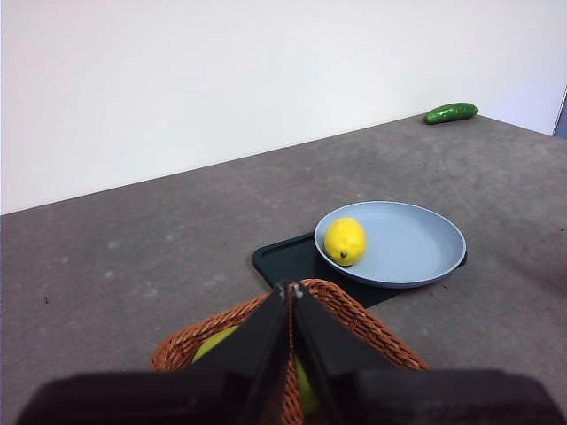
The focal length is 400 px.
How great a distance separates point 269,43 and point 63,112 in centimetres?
40.1

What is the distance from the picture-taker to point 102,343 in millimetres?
444

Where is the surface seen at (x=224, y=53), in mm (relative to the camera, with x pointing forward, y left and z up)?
(770, 125, 305)

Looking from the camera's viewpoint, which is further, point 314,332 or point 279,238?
point 279,238

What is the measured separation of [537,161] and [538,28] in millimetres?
600

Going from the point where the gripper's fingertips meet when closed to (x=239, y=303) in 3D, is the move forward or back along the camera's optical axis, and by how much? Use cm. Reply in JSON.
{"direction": "forward", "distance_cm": 36.3}

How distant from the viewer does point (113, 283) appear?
53.1 centimetres

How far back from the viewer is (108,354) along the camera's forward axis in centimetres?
43.2

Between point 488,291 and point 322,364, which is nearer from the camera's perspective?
point 322,364

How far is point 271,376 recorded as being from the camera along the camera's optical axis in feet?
0.298

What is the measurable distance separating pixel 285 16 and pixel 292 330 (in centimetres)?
80.2

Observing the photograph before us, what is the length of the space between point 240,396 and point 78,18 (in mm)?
738

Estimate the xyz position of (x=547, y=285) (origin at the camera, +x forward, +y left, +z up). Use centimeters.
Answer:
(51.4, -32.7, -9.2)

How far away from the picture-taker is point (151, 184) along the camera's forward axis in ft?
2.551

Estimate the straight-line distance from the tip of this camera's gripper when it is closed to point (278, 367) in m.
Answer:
0.034

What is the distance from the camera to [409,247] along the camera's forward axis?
0.582 meters

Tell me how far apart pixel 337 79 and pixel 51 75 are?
570mm

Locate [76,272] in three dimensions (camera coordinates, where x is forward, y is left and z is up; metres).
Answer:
(0.552, 0.292, -0.081)

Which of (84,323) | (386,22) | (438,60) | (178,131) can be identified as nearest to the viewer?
(84,323)

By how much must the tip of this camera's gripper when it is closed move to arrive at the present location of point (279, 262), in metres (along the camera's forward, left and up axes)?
(0.426, 0.015, -0.042)

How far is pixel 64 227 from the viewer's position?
0.649m

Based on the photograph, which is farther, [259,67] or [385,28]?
[385,28]

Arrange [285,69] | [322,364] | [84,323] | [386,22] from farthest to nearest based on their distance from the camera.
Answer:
[386,22]
[285,69]
[84,323]
[322,364]

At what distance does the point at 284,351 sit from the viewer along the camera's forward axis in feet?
0.364

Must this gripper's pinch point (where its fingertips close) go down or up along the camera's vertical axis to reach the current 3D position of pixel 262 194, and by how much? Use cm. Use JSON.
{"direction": "up", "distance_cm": 6.2}

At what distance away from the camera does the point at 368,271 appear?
1.761 ft

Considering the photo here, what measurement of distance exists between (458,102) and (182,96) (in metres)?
0.801
